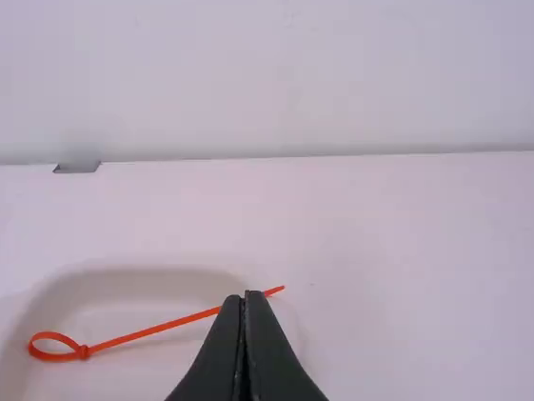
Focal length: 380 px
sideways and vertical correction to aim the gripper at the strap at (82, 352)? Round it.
left 13 cm and down 18 cm
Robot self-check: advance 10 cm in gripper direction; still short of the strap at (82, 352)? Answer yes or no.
yes
